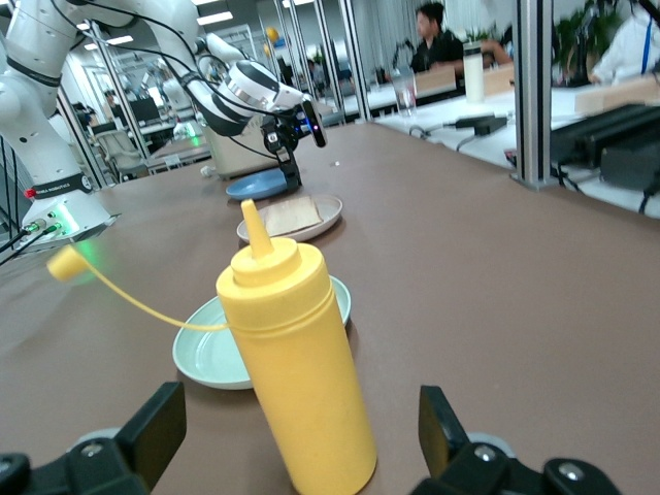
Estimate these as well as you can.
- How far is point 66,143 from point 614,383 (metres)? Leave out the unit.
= 1.193
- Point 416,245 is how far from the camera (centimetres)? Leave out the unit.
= 57.2
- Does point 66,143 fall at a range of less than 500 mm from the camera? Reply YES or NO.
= NO
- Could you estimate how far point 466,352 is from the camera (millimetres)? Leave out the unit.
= 359
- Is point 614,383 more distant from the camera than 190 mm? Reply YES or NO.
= YES
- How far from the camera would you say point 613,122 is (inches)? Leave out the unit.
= 28.8
